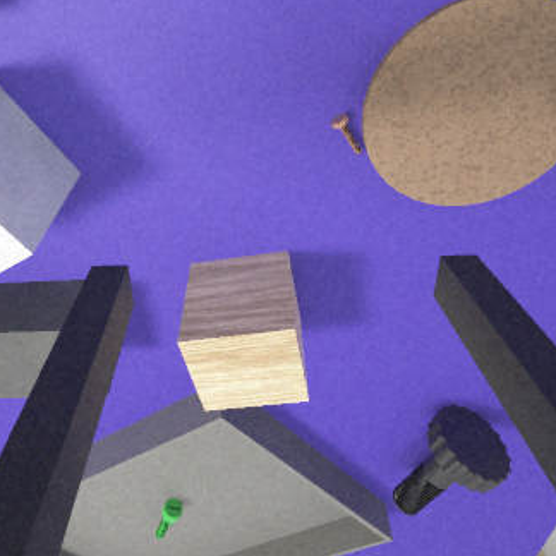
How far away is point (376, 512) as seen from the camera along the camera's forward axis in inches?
16.20

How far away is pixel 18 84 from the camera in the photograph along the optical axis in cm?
17.9

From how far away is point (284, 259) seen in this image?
0.24m

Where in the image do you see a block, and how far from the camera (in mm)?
[244,332], 211 mm

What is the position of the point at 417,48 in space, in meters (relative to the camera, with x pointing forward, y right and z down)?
(0.174, 0.053, -0.088)

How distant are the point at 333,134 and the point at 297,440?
0.23 m

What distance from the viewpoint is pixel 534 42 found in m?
0.17

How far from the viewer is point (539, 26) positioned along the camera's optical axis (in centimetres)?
17.1

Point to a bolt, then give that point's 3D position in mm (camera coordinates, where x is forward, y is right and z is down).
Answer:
(345,131), at (196, 28, -62)

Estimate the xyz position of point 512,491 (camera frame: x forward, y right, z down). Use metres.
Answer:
(0.422, 0.181, 0.162)

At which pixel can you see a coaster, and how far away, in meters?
[481,96], 0.189 meters

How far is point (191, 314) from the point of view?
223 mm

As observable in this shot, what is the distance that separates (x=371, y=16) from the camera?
16.9 centimetres

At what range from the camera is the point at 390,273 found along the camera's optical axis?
10.19 inches

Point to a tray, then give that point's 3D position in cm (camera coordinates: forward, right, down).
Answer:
[218, 507], at (42.7, -5.1, 18.4)

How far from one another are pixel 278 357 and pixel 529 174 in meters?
0.14
